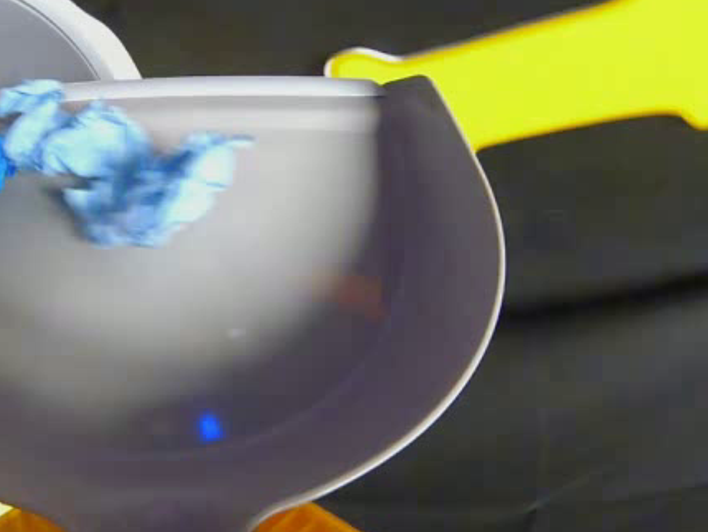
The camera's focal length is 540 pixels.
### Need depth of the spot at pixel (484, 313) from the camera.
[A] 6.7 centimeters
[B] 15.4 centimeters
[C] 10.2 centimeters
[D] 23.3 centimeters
B

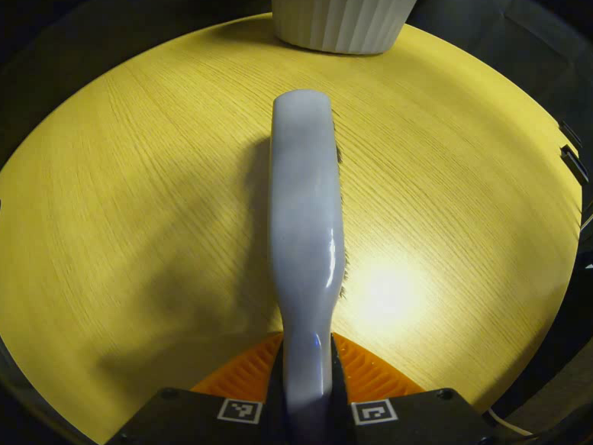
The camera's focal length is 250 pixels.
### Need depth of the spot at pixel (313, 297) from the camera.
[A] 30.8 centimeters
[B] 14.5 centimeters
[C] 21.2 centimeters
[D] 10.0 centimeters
D

